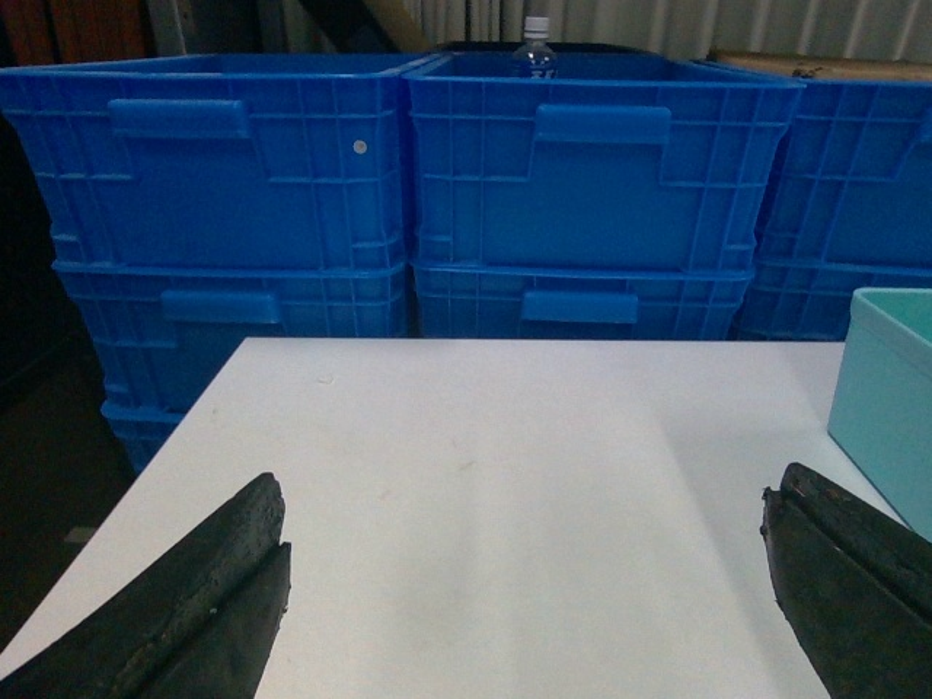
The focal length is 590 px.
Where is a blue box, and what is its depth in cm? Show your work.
Location: (887, 395)
Edges: (879, 289), (879, 494)
Apparent span = 494 − 289 = 205 px
Physical span ≈ 13.0 cm
Depth = focal length × physical span ÷ apparent span = 590 × 13.0 ÷ 205 = 37.4 cm
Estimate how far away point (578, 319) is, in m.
0.539
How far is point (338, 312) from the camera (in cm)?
53.1
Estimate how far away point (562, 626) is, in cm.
28.0
